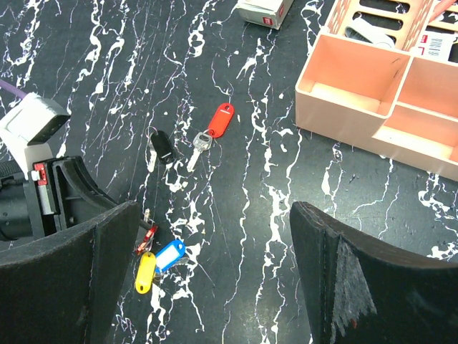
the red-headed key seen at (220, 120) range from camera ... 36 cm
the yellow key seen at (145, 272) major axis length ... 5 cm
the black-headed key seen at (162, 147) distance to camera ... 37 cm
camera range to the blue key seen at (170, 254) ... 34 cm
